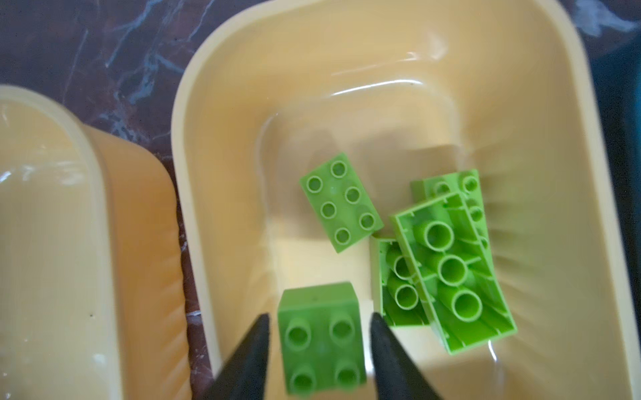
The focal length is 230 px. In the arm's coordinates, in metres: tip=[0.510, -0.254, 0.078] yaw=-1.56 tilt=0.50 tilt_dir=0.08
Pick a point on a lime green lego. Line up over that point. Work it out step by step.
Lime green lego: pixel (321, 339)
Going straight down, the gripper lands at: (317, 328)
Gap right in the picture ≈ 0.002 m
Gap up in the picture ≈ 0.003 m
Picture right, in the arm's axes = (cos(yaw), sin(yaw)) = (cos(-1.56), sin(-1.56)) = (0.011, -1.000)
Picture up, in the arm's axes = (-sin(yaw), cos(yaw)) = (1.000, 0.011)
Move = gap right × picture right + gap up × picture up = 0.002 × (0.011, -1.000) + 0.003 × (1.000, 0.011) = (0.003, -0.002) m
Target = tip + move = (0.510, -0.254) + (0.003, -0.002) = (0.513, -0.256) m
Length of the move = √(0.003² + (-0.002)²) = 0.004 m
Lined up before moving (within 0.02 m)? 0.004 < 0.02, so yes
